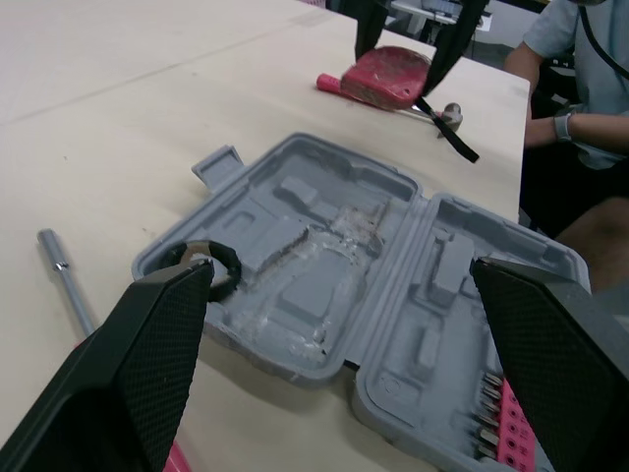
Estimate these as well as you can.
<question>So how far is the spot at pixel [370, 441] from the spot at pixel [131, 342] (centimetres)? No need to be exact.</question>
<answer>That's roughly 15 centimetres.</answer>
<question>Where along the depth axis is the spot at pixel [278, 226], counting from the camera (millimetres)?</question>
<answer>About 252 millimetres from the camera.</answer>
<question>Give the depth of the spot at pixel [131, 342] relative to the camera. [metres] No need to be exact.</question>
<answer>0.06 metres or so.</answer>
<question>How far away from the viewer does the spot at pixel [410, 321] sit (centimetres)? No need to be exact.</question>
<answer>I'd say 22 centimetres.</answer>
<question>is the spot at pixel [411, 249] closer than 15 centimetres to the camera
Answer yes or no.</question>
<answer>No.</answer>
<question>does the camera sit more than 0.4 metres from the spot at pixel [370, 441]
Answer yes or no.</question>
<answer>No.</answer>
